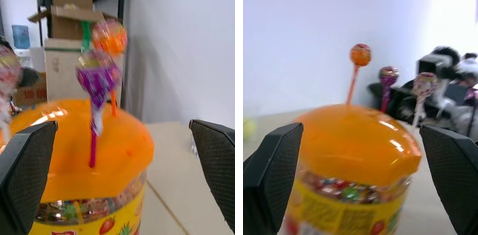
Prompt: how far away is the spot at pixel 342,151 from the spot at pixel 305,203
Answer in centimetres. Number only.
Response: 5.7

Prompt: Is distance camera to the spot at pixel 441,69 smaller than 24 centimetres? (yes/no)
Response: No

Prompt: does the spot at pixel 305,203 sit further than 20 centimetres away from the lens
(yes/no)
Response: No

